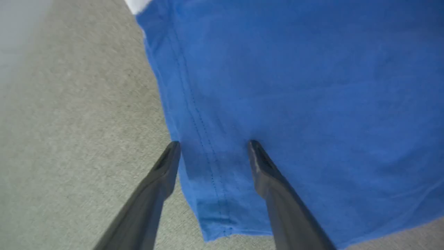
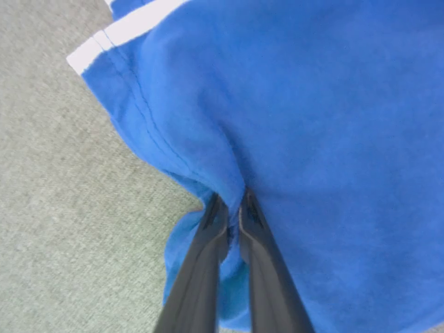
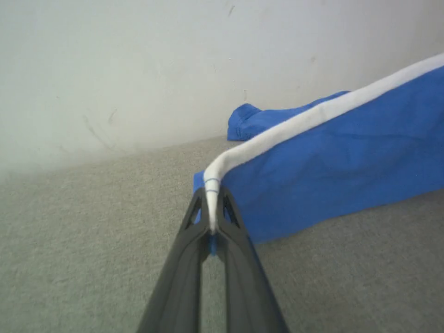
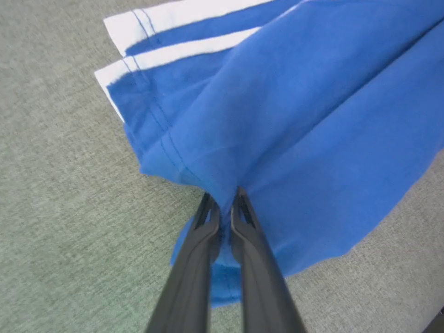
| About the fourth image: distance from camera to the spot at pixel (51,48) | 13.8cm |
